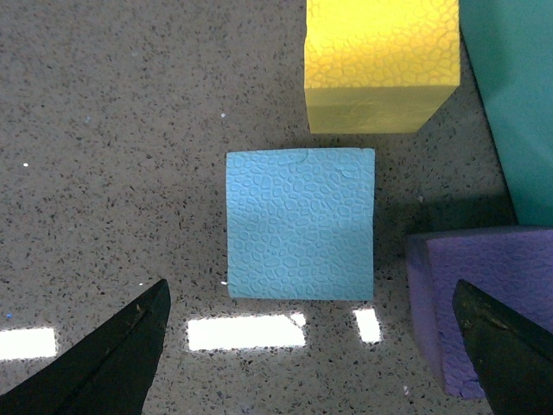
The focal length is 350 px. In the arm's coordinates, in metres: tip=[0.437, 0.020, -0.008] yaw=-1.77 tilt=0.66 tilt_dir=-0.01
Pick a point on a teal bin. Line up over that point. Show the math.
Teal bin: at (510, 96)
Where the gripper would land: (309, 280)
Offset right in the picture ≈ 0.091 m
Offset up in the picture ≈ 0.084 m
Picture right, in the arm's axes = (cos(yaw), sin(yaw)) = (cos(-1.77), sin(-1.77)) = (-0.198, -0.980)
Picture up, in the arm's axes = (-sin(yaw), cos(yaw)) = (0.980, -0.198)
Move = offset right × picture right + offset up × picture up = 0.091 × (-0.198, -0.980) + 0.084 × (0.980, -0.198) = (0.064, -0.106) m
New position = tip + move = (0.437, 0.020) + (0.064, -0.106) = (0.501, -0.086) m
Distance to move = √(0.064² + (-0.106)²) = 0.124 m
Lined up to begin with (within 0.02 m)? 0.124 ≥ 0.02, so no
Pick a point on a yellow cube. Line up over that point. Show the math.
Yellow cube: at (380, 65)
Where the gripper would land: (309, 280)
Offset right in the picture ≈ 0.027 m
Offset up in the picture ≈ 0.082 m
Picture right, in the arm's axes = (cos(yaw), sin(yaw)) = (cos(-1.77), sin(-1.77)) = (-0.198, -0.980)
Picture up, in the arm's axes = (-sin(yaw), cos(yaw)) = (0.980, -0.198)
Move = offset right × picture right + offset up × picture up = 0.027 × (-0.198, -0.980) + 0.082 × (0.980, -0.198) = (0.075, -0.043) m
New position = tip + move = (0.437, 0.020) + (0.075, -0.043) = (0.512, -0.023) m
Distance to move = √(0.075² + (-0.043)²) = 0.086 m
Lined up to begin with (within 0.02 m)? 0.086 ≥ 0.02, so no
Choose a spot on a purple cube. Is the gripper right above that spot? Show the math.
Purple cube: at (517, 275)
Where the gripper would land: (309, 280)
Offset right in the picture ≈ 0.075 m
Offset up in the picture ≈ 0.004 m
Picture right, in the arm's axes = (cos(yaw), sin(yaw)) = (cos(-1.77), sin(-1.77)) = (-0.198, -0.980)
Picture up, in the arm's axes = (-sin(yaw), cos(yaw)) = (0.980, -0.198)
Move = offset right × picture right + offset up × picture up = 0.075 × (-0.198, -0.980) + 0.004 × (0.980, -0.198) = (-0.011, -0.074) m
New position = tip + move = (0.437, 0.020) + (-0.011, -0.074) = (0.426, -0.054) m
Distance to move = √((-0.011)² + (-0.074)²) = 0.075 m
Lined up (within 0.02 m)? 0.075 ≥ 0.02, so no
